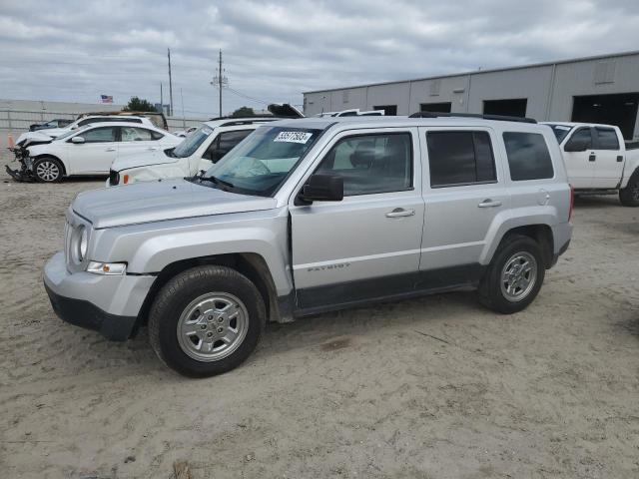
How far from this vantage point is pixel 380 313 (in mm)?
5129

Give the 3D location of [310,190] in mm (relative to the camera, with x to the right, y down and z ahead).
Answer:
(-69, -361, 3725)

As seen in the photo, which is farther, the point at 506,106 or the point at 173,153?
the point at 506,106

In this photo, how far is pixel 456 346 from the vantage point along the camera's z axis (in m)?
4.44

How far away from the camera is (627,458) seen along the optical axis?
301 centimetres

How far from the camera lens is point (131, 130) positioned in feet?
45.1

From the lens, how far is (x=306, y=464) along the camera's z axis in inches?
114

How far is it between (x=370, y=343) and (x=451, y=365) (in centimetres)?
71

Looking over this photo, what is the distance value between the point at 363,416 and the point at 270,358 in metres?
1.07

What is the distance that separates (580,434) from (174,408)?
2.63 m

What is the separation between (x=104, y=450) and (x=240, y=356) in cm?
113

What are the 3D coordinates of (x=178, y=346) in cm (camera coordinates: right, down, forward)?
(-99, 75, 356)

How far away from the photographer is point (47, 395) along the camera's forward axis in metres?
3.54

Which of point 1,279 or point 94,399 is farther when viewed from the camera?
point 1,279

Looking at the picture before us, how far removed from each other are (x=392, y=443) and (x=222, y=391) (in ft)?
4.14

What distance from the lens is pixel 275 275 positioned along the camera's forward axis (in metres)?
3.80

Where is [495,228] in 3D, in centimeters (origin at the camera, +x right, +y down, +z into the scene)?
(164, -11, 473)

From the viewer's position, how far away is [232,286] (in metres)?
3.64

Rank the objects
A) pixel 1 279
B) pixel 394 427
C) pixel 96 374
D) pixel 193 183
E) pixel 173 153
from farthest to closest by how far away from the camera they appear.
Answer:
pixel 173 153, pixel 1 279, pixel 193 183, pixel 96 374, pixel 394 427

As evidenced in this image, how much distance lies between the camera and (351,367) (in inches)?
158

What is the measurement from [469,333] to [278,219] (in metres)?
2.19

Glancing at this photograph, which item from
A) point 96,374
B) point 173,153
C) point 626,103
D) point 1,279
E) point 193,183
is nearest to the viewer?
point 96,374

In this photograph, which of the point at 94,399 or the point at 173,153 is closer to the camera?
the point at 94,399
